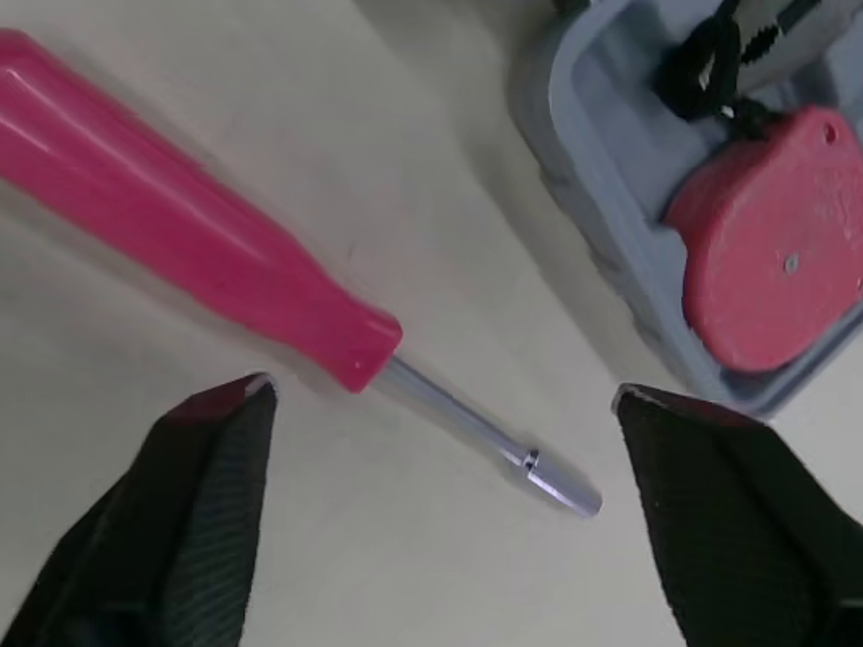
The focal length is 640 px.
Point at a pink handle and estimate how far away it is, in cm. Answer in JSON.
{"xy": [8, 106], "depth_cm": 9.1}
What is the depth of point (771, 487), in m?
0.067
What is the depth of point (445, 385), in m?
0.148
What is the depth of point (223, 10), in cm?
10.6
